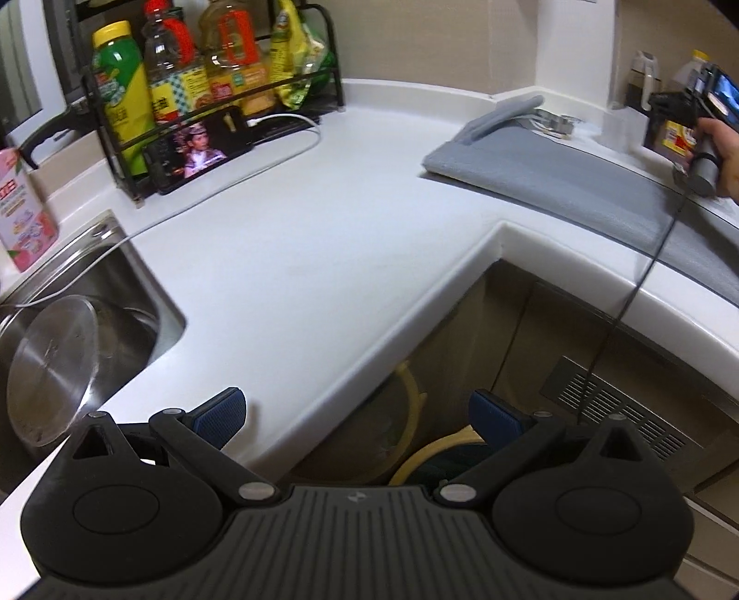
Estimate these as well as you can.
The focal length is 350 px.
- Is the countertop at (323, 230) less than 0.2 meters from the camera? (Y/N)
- N
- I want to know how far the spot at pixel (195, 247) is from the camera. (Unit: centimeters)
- The depth is 30.0 centimeters.
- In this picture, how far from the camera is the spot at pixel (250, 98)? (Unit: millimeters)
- The spot at pixel (250, 98) sits about 447 millimeters away.
